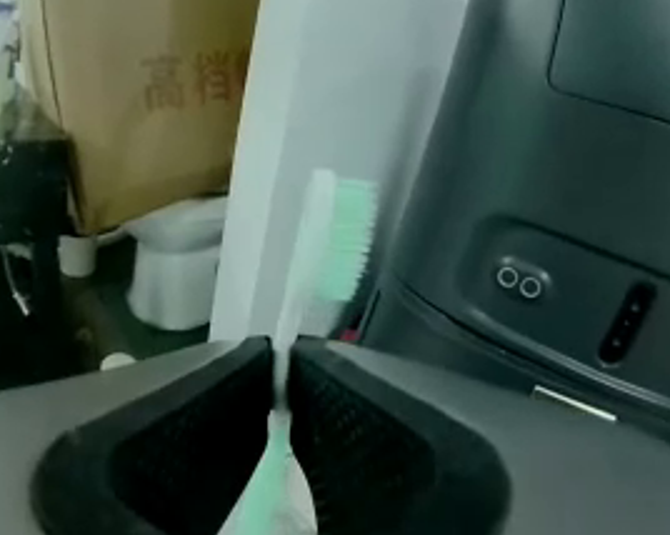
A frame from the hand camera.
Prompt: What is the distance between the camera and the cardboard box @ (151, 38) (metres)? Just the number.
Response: 0.443

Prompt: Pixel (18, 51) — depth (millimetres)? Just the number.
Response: 422

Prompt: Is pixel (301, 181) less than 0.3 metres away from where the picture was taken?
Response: no

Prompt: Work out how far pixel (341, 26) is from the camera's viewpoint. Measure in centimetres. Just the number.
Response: 42.5

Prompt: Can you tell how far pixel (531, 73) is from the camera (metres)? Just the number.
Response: 0.328

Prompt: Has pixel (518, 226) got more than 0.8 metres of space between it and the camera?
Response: no

